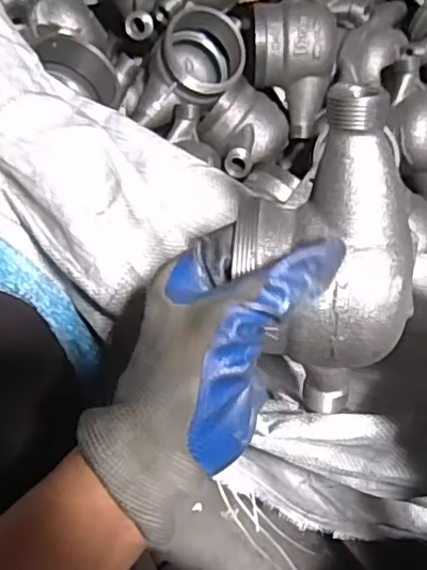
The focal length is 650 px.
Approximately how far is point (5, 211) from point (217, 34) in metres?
0.303

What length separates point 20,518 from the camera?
0.285 m

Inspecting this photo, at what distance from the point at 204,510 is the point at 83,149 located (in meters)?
0.508

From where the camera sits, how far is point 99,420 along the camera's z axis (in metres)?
0.272

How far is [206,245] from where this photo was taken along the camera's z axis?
0.297 m

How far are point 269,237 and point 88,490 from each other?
136 millimetres

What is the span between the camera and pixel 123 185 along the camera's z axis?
43.6 cm

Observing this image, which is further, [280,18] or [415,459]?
[280,18]

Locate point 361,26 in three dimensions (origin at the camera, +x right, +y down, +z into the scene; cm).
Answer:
(15.0, -25.7, 68.9)

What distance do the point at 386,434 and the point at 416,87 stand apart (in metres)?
0.391

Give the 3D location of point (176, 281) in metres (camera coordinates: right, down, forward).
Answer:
(-0.016, 0.000, 0.290)

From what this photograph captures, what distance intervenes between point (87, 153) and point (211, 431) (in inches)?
9.31

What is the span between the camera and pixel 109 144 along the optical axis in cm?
44.6

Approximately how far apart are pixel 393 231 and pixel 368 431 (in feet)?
0.506

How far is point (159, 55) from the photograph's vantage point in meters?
0.642

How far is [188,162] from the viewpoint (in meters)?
0.465

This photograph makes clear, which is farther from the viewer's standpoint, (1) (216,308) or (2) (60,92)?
(2) (60,92)

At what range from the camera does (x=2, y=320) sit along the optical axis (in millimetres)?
419

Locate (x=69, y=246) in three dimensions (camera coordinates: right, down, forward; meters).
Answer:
(-0.092, -0.023, 0.427)

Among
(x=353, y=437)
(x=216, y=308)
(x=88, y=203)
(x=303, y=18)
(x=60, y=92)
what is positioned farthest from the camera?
(x=303, y=18)

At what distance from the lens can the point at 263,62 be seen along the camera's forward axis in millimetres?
644

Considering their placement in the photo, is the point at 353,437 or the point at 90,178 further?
the point at 90,178

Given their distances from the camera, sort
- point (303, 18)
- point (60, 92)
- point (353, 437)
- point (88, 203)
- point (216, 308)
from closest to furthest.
point (216, 308), point (353, 437), point (88, 203), point (60, 92), point (303, 18)
